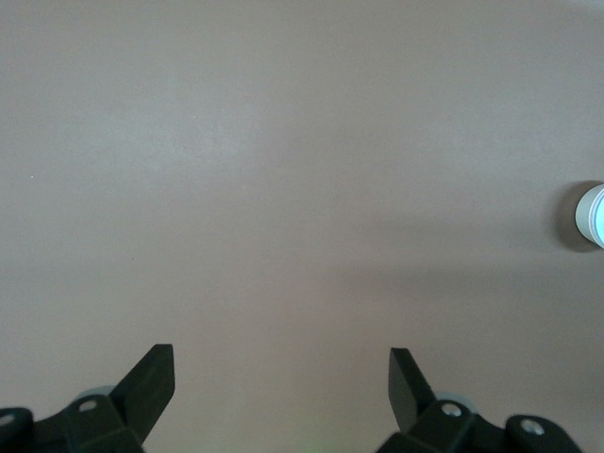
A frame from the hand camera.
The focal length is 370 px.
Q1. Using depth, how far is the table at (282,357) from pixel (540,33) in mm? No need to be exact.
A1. Close to 665 millimetres.

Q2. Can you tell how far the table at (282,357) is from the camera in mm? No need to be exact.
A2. Maybe 629 millimetres.

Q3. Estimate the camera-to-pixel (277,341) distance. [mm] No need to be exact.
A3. About 625 millimetres.

